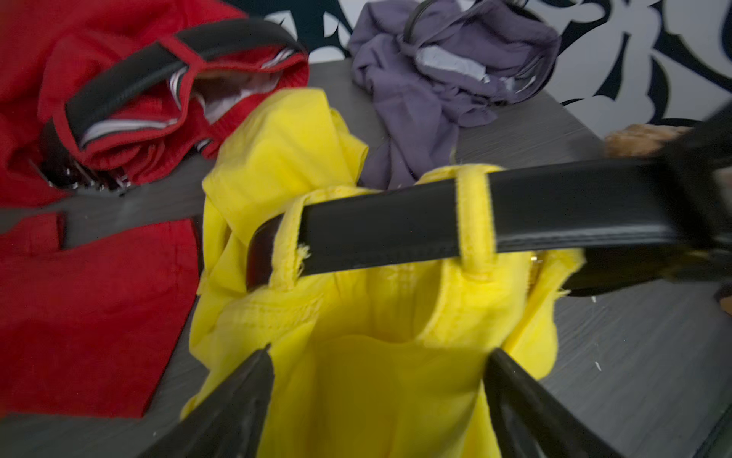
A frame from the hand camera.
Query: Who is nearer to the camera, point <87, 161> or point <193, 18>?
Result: Point <87, 161>, by the look of it.
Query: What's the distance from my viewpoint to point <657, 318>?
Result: Looks like 13.3in.
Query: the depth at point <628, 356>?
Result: Point <628, 356> sits about 12.0in away.
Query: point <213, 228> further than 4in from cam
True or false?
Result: True.
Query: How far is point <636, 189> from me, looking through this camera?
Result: 3.6in.
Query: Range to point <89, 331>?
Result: About 8.5in.
